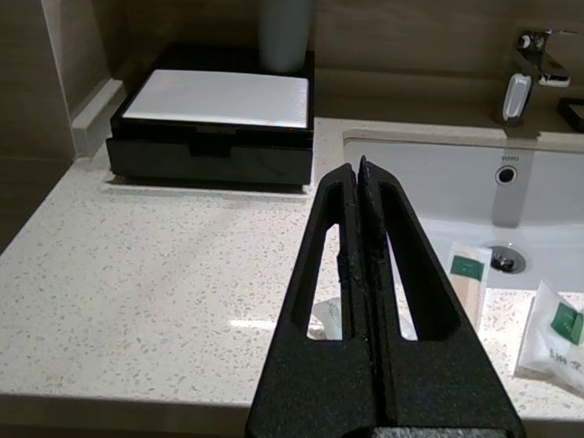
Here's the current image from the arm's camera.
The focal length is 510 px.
Depth of the sachet at x=563, y=343 from the viewer, in centimeters?
around 38.1 cm
Depth of pixel x=555, y=20 from the viewer, in centimeters?
around 70.0 cm
Depth of pixel x=72, y=183 from the viewer, in centimeters?
around 55.7 cm
Depth of pixel x=141, y=174 from the viewer, in centimeters?
around 54.9 cm
Depth of pixel x=75, y=390 from the viewer, in centimeters?
around 35.9 cm
Depth of pixel x=207, y=22 from the viewer, in centimeters?
around 73.8 cm
What is the distance between the camera and pixel x=91, y=215, in centimeters?
around 51.5 cm
